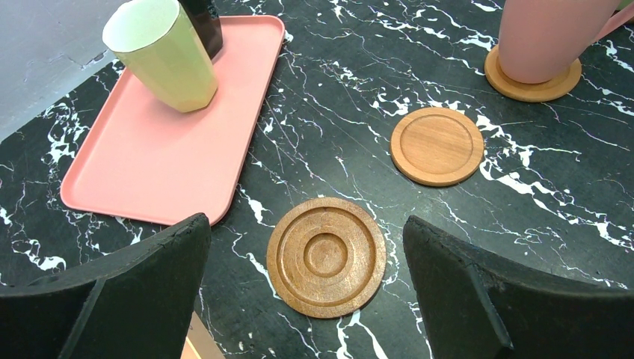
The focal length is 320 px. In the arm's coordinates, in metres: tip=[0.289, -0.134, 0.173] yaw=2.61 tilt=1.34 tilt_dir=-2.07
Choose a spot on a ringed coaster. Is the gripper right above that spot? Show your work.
Ringed coaster: pixel (529, 93)
Where the gripper would land: (336, 279)
Gap right in the image ~ 0.205 m
Gap up in the image ~ 0.175 m
Image right, in the arm's axes = (cos(yaw), sin(yaw)) = (cos(2.61), sin(2.61)) = (-0.862, 0.507)
Image up, in the arm's axes = (-sin(yaw), cos(yaw)) = (-0.507, -0.862)
Move = gap right * image right + gap up * image up = 0.205 * (-0.862, 0.507) + 0.175 * (-0.507, -0.862) = (-0.265, -0.047) m
Goal = tip + move = (0.289, -0.134) + (-0.265, -0.047) = (0.024, -0.181) m
Distance to move = sqrt((-0.265)**2 + (-0.047)**2) = 0.269 m
Lined up (within 0.02 m)? 0.269 >= 0.02, so no
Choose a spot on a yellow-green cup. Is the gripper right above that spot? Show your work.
Yellow-green cup: pixel (150, 37)
Where the gripper would land: (336, 279)
Gap right in the image ~ -0.160 m
Gap up in the image ~ 0.209 m
Image right, in the arm's axes = (cos(yaw), sin(yaw)) = (cos(2.61), sin(2.61)) = (-0.862, 0.507)
Image up, in the arm's axes = (-sin(yaw), cos(yaw)) = (-0.507, -0.862)
Move = gap right * image right + gap up * image up = -0.160 * (-0.862, 0.507) + 0.209 * (-0.507, -0.862) = (0.032, -0.261) m
Goal = tip + move = (0.289, -0.134) + (0.032, -0.261) = (0.321, -0.395) m
Distance to move = sqrt(0.032**2 + (-0.261)**2) = 0.263 m
Lined up (within 0.02 m)? 0.263 >= 0.02, so no
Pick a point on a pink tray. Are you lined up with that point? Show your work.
Pink tray: pixel (157, 164)
Where the gripper would land: (336, 279)
Gap right in the image ~ -0.208 m
Gap up in the image ~ 0.138 m
Image right, in the arm's axes = (cos(yaw), sin(yaw)) = (cos(2.61), sin(2.61)) = (-0.862, 0.507)
Image up, in the arm's axes = (-sin(yaw), cos(yaw)) = (-0.507, -0.862)
Move = gap right * image right + gap up * image up = -0.208 * (-0.862, 0.507) + 0.138 * (-0.507, -0.862) = (0.109, -0.224) m
Goal = tip + move = (0.289, -0.134) + (0.109, -0.224) = (0.398, -0.358) m
Distance to move = sqrt(0.109**2 + (-0.224)**2) = 0.249 m
Lined up (within 0.02 m)? 0.249 >= 0.02, so no
